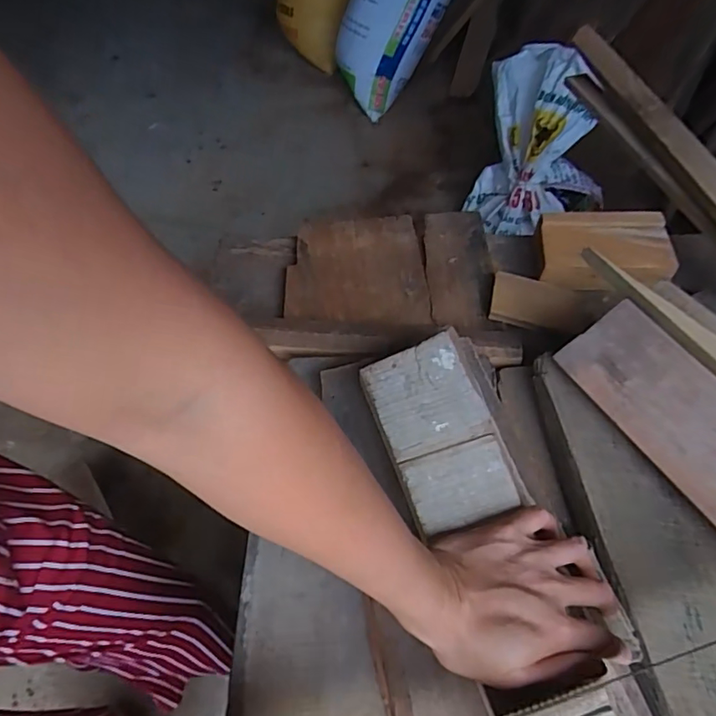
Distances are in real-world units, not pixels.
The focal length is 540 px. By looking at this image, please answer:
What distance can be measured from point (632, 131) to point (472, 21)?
1674 millimetres

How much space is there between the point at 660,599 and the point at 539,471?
128 mm

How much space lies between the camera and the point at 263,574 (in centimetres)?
43.7

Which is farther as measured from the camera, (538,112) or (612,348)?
(538,112)

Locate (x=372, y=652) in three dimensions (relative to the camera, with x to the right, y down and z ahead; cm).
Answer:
(1.1, 21.9, 40.0)

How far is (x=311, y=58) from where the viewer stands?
2.109 m

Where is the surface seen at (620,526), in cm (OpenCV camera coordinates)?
(21.1, 13.5, 42.8)

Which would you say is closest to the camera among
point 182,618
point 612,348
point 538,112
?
point 612,348

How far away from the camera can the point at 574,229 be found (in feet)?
2.014

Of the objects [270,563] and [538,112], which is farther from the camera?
[538,112]

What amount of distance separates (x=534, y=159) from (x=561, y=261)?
0.921 metres

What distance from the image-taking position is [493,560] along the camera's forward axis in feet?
1.155

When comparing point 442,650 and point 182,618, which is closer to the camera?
point 442,650

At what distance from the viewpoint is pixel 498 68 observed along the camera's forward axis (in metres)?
1.472

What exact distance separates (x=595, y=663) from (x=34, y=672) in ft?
3.471

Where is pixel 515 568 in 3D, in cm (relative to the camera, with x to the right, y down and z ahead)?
(10.3, 13.7, 34.9)

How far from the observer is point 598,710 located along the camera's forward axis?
325 millimetres

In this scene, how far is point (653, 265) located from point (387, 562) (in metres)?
0.487

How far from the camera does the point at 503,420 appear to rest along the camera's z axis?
18.98 inches

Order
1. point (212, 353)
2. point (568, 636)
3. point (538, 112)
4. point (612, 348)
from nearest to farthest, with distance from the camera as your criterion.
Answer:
point (212, 353)
point (568, 636)
point (612, 348)
point (538, 112)

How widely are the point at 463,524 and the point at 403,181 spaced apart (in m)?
1.663

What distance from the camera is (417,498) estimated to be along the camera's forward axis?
0.402m

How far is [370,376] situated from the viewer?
461 millimetres
